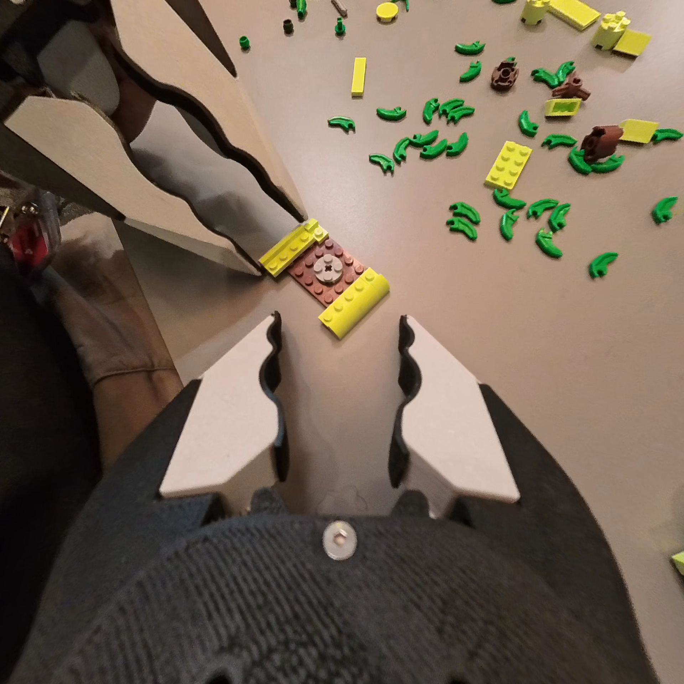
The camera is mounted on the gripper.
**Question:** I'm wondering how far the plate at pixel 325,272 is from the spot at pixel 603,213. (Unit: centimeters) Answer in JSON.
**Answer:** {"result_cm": 16.2}

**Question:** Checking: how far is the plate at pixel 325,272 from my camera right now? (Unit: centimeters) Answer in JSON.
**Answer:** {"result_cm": 16.0}

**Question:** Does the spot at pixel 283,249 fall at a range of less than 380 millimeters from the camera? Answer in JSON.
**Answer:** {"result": true}

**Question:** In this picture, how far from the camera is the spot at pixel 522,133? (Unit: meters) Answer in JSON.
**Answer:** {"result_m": 0.181}

